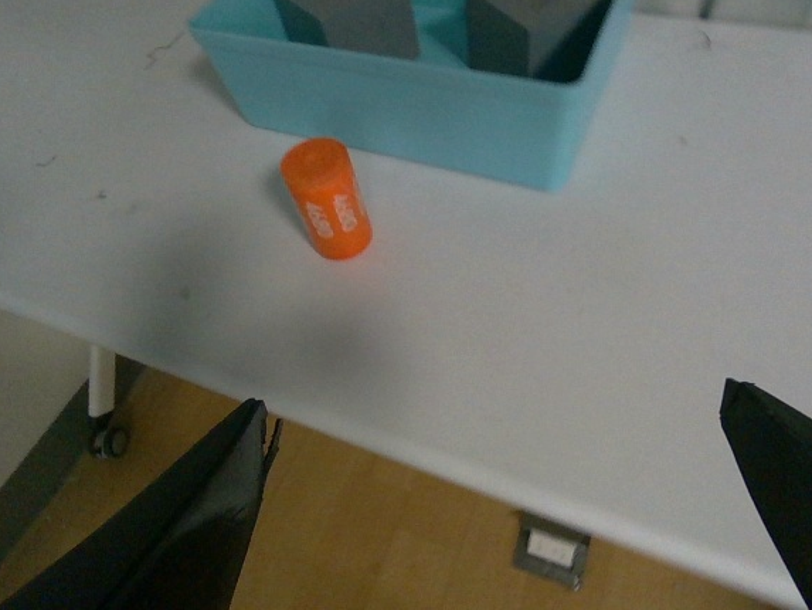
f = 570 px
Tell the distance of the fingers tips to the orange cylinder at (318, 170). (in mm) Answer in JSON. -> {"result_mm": 288}
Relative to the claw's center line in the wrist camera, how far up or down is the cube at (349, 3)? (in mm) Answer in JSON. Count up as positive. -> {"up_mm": 32}
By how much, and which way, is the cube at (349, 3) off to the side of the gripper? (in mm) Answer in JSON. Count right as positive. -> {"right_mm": -75}
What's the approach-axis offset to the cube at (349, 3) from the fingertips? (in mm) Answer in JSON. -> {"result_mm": 442}
